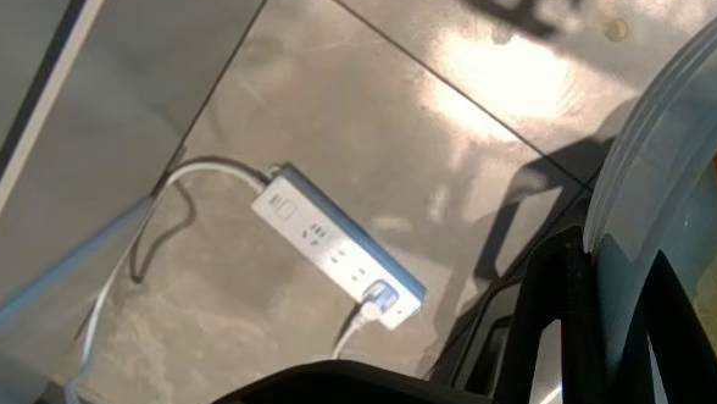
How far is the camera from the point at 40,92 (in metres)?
0.457

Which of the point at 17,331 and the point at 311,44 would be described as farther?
the point at 311,44

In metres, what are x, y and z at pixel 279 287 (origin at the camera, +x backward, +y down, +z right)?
(-0.955, 0.101, -0.087)

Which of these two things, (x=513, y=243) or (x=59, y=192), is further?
(x=513, y=243)

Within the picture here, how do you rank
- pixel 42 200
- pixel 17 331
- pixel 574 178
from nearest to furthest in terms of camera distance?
pixel 42 200 < pixel 17 331 < pixel 574 178

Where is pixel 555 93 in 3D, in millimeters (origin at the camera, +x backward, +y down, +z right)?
(-802, -112, 203)

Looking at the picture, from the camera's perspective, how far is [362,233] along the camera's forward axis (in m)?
0.904

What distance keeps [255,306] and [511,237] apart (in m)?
0.319

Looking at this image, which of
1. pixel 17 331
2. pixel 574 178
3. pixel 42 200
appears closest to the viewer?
pixel 42 200

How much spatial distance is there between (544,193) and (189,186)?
0.392 metres

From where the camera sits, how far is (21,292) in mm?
652

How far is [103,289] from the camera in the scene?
896mm

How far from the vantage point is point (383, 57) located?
835mm

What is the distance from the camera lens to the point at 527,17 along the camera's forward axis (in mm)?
785

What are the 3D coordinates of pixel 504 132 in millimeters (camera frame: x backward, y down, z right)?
(-830, -74, 155)

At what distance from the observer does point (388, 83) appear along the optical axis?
0.843 meters

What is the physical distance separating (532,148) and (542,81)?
71 millimetres

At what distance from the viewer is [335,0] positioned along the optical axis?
2.710 ft

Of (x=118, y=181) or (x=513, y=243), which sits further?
(x=513, y=243)

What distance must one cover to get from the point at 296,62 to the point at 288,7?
0.176ft

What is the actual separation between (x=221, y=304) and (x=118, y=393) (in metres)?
0.207

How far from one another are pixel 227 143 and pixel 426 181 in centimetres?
21.7

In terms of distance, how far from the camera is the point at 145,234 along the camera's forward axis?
974 millimetres
